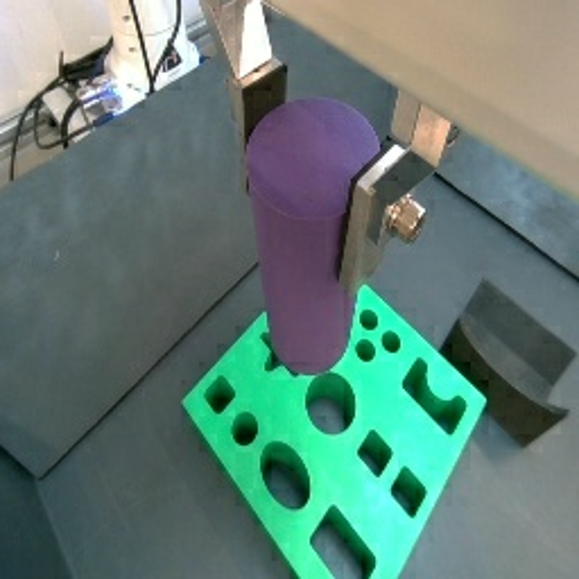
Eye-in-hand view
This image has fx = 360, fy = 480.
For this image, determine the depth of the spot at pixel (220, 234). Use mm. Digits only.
465

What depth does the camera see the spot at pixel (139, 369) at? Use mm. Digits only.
415

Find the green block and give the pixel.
(249, 419)

